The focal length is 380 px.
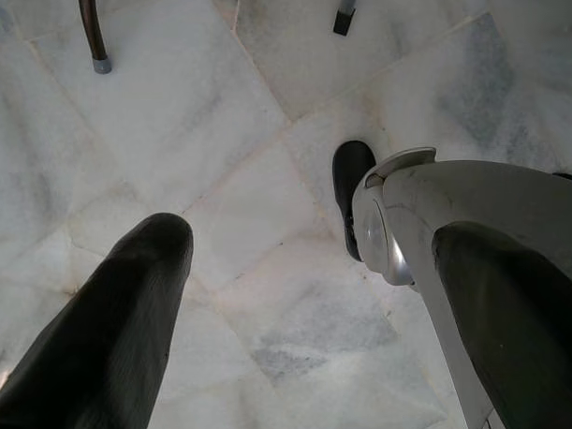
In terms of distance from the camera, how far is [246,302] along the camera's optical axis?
66.0 cm

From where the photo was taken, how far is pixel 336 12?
563 mm

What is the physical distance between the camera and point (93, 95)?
61.4 centimetres

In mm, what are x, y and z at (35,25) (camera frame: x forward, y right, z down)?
(598, -392, -295)

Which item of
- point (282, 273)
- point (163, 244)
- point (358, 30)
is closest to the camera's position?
point (163, 244)

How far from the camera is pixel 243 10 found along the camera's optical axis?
1.885 feet

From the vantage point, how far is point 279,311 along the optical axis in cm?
65.7

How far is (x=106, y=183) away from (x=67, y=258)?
0.524ft

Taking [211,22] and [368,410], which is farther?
[368,410]

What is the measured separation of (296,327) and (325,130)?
1.100 ft

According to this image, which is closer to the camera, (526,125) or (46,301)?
(526,125)

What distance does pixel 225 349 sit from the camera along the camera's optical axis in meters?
0.679

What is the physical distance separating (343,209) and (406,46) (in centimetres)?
26.0

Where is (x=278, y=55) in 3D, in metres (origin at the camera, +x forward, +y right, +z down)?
(0.582, -0.011, -0.242)

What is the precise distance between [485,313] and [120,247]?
0.258ft

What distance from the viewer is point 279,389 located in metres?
0.683

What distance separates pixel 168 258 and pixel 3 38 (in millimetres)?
734

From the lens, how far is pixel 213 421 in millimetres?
709

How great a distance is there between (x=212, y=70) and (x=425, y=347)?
0.574 m

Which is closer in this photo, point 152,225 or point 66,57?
point 152,225

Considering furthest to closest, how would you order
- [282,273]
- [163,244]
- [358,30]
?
[282,273]
[358,30]
[163,244]

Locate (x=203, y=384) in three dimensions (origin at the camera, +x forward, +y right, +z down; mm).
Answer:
(696, -151, 312)

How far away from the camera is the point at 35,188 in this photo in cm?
65.5
